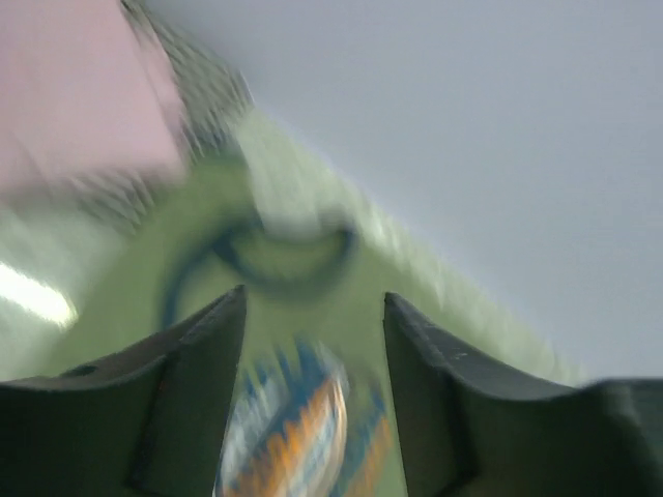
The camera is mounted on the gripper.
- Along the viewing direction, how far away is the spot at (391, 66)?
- Approximately 34 centimeters
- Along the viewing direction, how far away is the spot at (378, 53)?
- Approximately 34 centimeters
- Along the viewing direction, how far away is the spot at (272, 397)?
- Approximately 39 centimeters
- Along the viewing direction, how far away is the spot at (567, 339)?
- Approximately 59 centimeters
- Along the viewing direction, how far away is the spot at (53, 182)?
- Approximately 30 centimeters
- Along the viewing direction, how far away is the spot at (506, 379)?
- Approximately 7 centimeters
